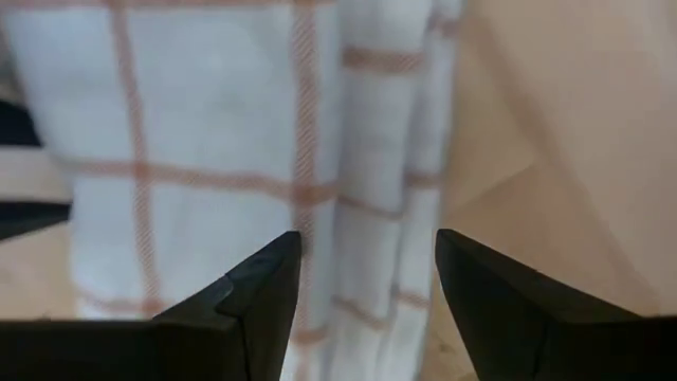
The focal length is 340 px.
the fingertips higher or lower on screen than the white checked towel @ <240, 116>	lower
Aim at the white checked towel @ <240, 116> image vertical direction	up
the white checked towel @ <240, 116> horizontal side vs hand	left
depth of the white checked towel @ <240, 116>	11 cm
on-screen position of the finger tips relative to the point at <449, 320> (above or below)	above
